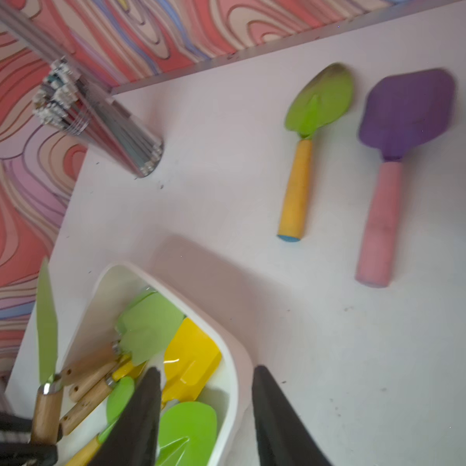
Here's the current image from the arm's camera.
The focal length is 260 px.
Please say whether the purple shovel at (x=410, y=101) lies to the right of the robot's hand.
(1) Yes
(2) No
(1)

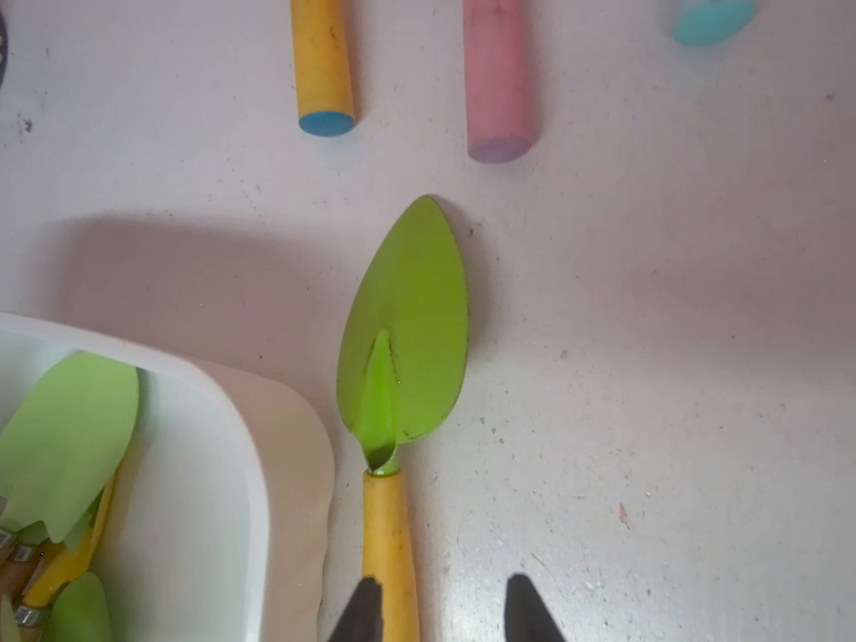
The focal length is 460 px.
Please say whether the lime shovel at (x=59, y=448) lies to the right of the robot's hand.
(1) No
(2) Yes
(1)

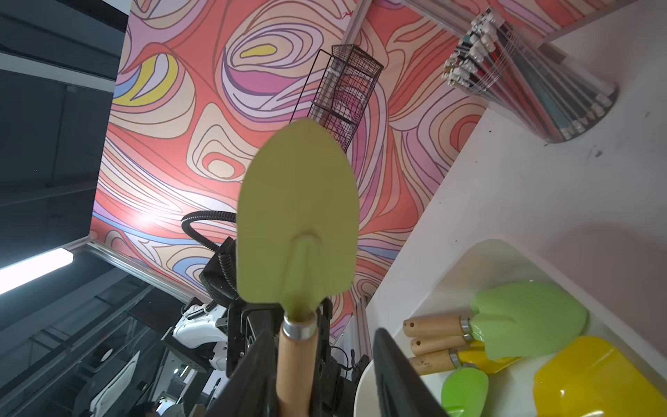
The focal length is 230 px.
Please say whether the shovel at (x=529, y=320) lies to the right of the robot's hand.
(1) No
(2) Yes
(2)

